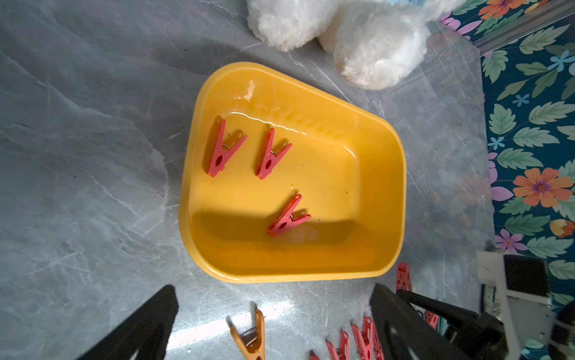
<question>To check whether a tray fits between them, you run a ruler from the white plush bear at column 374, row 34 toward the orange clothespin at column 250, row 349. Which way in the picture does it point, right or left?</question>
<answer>left</answer>
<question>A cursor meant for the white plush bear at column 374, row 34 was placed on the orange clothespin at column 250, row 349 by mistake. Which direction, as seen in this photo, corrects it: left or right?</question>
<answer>right</answer>
